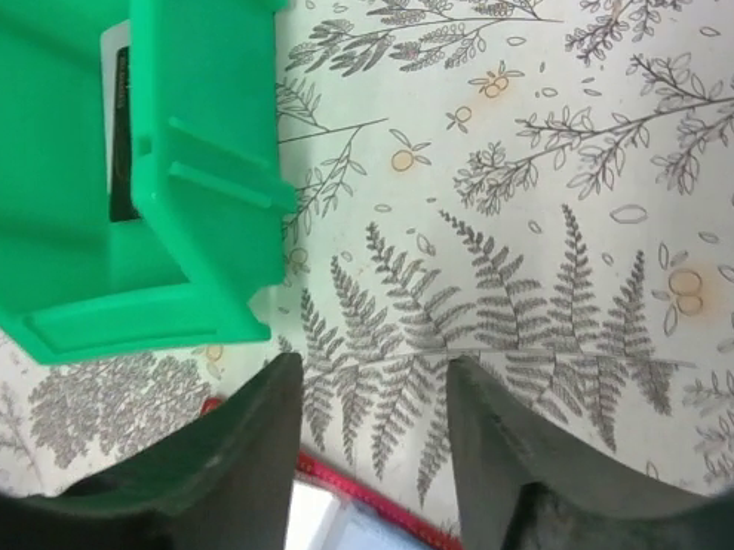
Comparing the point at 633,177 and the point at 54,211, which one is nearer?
the point at 633,177

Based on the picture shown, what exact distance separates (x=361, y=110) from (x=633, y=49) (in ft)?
0.33

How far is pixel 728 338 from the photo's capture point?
18.2 cm

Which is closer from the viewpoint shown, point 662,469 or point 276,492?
point 276,492

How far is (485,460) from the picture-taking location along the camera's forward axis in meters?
0.09

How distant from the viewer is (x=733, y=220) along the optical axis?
0.18m

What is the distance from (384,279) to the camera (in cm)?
23.7

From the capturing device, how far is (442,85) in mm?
237

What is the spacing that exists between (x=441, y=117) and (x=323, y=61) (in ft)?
0.20

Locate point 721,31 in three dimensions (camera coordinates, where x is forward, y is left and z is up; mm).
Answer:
(194, -108, 74)

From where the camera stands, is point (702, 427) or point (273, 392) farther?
point (702, 427)

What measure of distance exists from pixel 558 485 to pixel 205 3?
210mm

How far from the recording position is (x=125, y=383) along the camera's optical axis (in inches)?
11.56

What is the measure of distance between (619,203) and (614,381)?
0.06m

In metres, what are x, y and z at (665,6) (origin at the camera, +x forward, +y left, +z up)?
(0.202, -0.095, 0.085)

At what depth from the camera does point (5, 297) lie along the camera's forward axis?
25.4 cm

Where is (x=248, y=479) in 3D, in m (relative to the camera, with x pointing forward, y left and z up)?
(0.088, 0.016, -0.028)

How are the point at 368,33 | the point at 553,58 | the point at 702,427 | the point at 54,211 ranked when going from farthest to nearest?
the point at 54,211 > the point at 368,33 > the point at 553,58 > the point at 702,427

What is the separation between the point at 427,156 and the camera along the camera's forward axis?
23.5 cm

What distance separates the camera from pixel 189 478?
0.08 metres

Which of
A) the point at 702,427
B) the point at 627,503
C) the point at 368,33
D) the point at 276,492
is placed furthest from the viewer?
the point at 368,33

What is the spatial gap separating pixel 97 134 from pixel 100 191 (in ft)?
0.10

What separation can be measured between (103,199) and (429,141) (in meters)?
0.17
